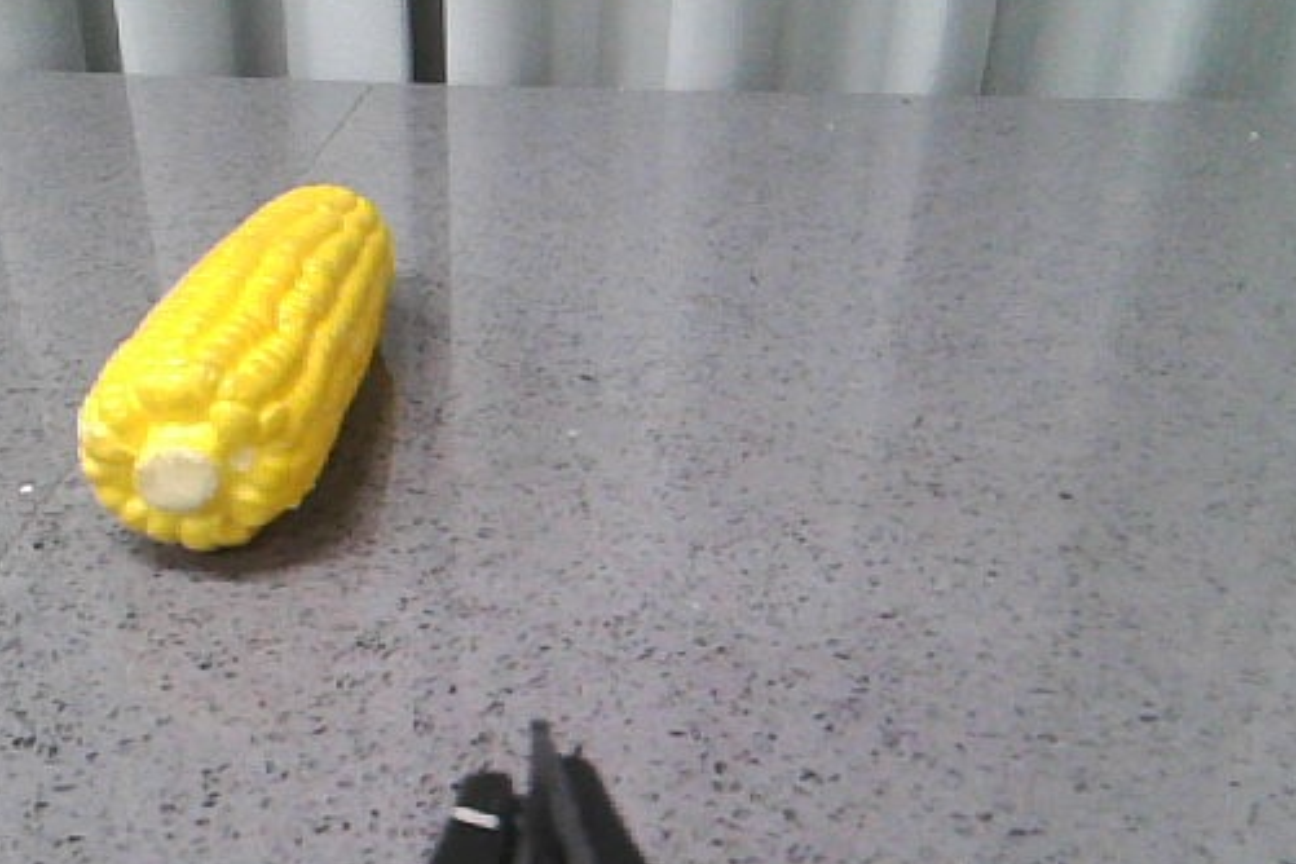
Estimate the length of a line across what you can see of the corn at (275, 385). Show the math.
Real size ≈ 5.2 cm
Edges: (165, 294), (338, 438)
Size in pixels = √((338 − 165)² + (438 − 294)²) = 225 px
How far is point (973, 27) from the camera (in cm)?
65.8
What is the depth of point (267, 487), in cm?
25.7
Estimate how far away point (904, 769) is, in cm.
21.8
